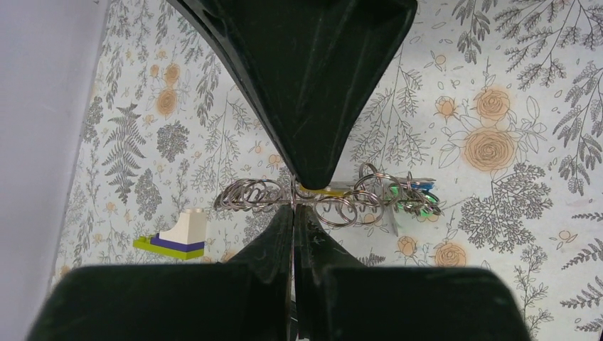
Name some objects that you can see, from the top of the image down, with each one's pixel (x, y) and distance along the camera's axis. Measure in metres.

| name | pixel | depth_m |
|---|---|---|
| toy brick | [190, 226] | 0.377 |
| toy brick | [156, 240] | 0.393 |
| toy brick | [143, 243] | 0.401 |

